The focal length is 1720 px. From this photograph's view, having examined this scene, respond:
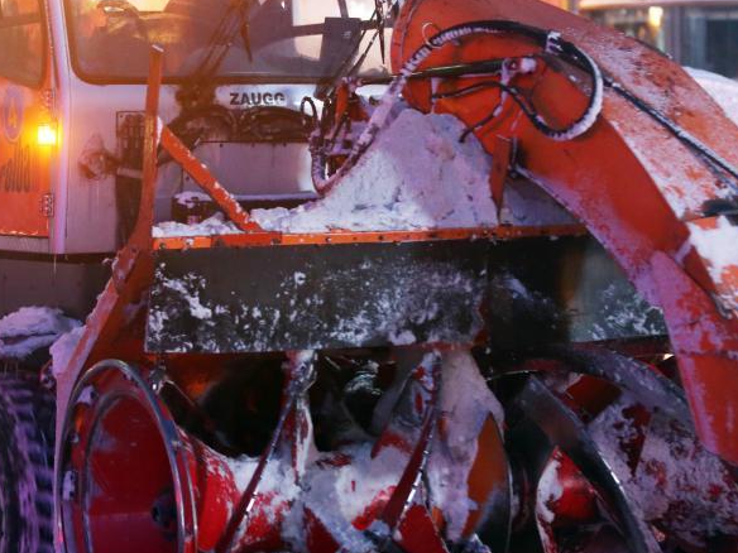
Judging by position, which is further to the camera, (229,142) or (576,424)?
(229,142)

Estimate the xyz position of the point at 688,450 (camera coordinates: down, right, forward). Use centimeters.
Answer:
(61, 112, 604)

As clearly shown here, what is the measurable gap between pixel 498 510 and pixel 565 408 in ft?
1.32

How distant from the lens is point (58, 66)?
6673mm

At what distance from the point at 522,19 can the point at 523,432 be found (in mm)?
1379

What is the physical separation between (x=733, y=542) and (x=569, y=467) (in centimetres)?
78

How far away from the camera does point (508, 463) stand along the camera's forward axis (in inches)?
223

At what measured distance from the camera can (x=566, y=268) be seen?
228 inches

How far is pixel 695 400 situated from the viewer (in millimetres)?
4899

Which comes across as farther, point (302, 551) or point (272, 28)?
point (272, 28)

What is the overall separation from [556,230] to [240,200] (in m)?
1.50

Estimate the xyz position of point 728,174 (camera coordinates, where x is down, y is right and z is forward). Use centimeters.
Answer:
(-30, 107, 509)

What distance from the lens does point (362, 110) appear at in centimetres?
647

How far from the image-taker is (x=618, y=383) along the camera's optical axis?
18.2 ft

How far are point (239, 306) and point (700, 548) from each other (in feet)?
6.45

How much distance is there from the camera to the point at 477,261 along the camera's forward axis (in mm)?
5690

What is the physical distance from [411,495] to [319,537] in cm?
32

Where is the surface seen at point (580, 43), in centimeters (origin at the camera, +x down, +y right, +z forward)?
(-74, 68, 547)

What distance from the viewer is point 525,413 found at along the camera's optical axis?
18.8 feet

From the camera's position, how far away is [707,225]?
4.88 meters

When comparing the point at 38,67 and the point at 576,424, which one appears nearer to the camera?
the point at 576,424
